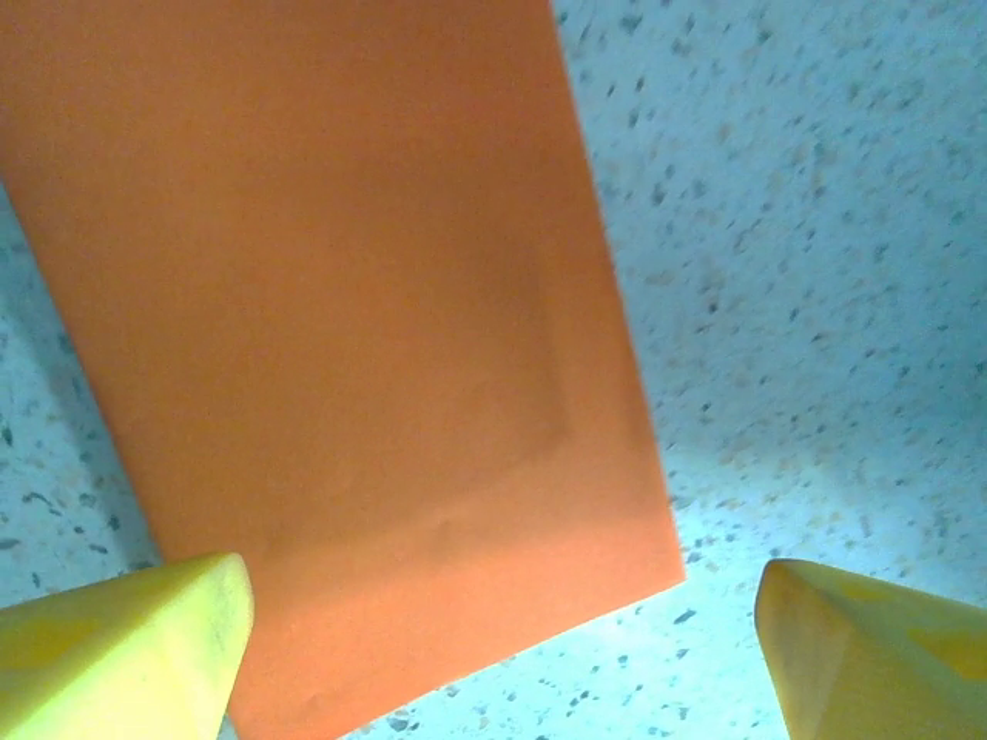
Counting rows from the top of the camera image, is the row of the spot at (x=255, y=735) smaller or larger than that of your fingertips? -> larger
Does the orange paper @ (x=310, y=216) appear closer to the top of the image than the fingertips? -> yes
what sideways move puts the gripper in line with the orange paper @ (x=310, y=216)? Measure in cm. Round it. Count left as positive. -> 4
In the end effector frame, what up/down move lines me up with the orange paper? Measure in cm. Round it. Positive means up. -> 5
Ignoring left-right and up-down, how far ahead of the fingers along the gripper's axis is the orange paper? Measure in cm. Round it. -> 4
